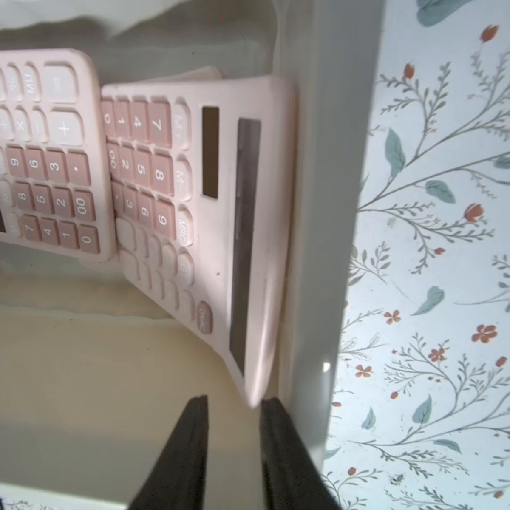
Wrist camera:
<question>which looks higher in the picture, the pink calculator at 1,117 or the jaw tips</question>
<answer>The pink calculator at 1,117</answer>
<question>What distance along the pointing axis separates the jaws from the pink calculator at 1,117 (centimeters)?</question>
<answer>12.3 cm</answer>
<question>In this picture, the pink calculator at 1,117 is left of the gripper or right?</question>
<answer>Left</answer>
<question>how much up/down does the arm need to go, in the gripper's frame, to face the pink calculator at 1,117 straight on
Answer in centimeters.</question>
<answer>Up by 7.7 cm</answer>
